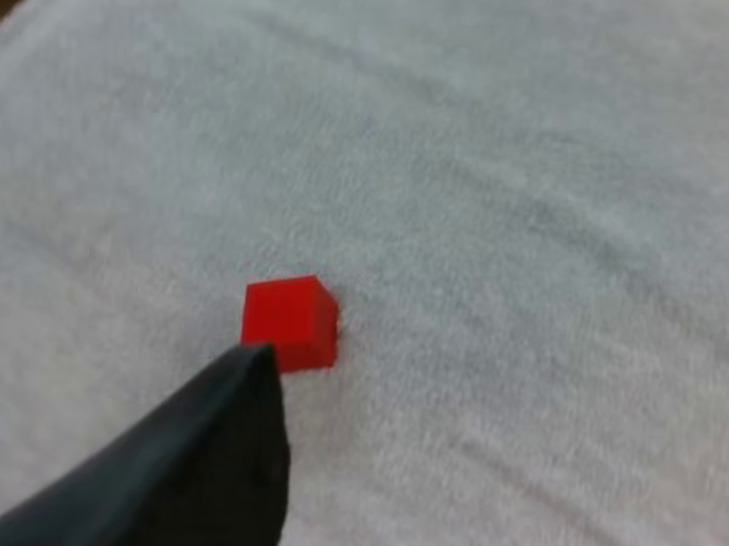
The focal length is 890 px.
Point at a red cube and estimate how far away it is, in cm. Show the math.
Pixel: (290, 315)
Edge pixels: (243, 324), (337, 324)
Apparent size = 337 - 243 = 94 px
Actual size ≈ 5.2 cm
Depth = focal length * actual size / apparent size = 890 * 5.2 / 94 = 49.2 cm
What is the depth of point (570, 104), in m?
0.566
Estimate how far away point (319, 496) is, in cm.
46.2
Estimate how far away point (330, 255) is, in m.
0.541
